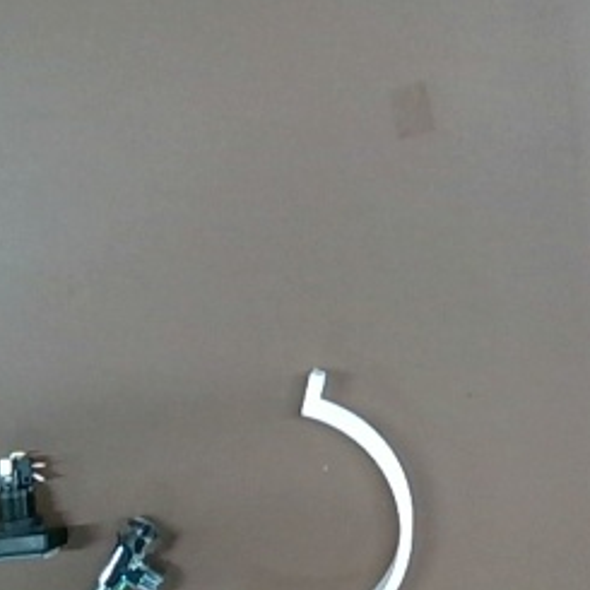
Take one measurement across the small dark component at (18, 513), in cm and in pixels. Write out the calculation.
Actual size ≈ 6.5 cm
Opposite edges: (18, 451), (18, 557)
Apparent size = 557 - 451 = 106 px
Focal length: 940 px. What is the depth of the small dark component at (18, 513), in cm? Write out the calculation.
Depth = focal length * actual size / apparent size = 940 * 6.5 / 106 = 57.6 cm
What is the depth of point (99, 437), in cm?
58.6
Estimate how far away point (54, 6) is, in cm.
55.4
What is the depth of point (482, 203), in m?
0.559
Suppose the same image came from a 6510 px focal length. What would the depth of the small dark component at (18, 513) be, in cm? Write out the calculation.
Depth = focal length * actual size / apparent size = 6510 * 6.5 / 106 = 399.2 cm
